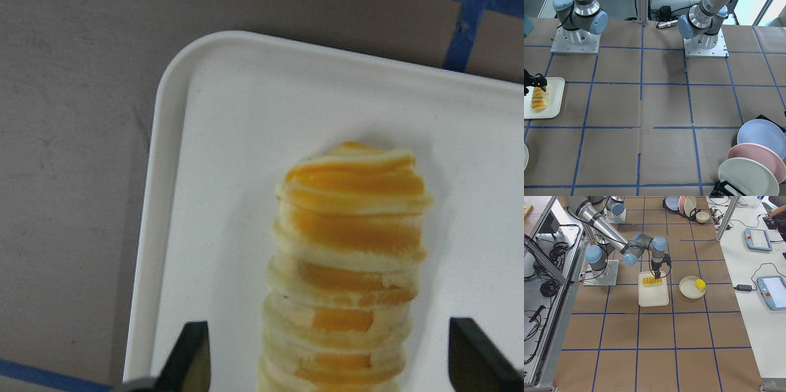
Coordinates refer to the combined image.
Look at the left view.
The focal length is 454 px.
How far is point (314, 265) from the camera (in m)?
0.176
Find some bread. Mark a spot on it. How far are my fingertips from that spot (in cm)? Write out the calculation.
Where the fingertips would meet: at (327, 337), depth ~ 16.0 cm
Bread: at (347, 259), depth ~ 17.2 cm
Forward = object depth - fingertip depth = 17.2 - 16.0 = 1.2 cm
Right of the fingertips ~ 0.8 cm
Down from the fingertips ~ -2.5 cm
Total distance = sqrt(forward**2 + right**2 + down**2) = sqrt(1.2**2 + 0.8**2 + (-2.5)**2) = 2.9 cm
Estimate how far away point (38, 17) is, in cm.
20.0
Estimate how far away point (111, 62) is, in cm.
20.3
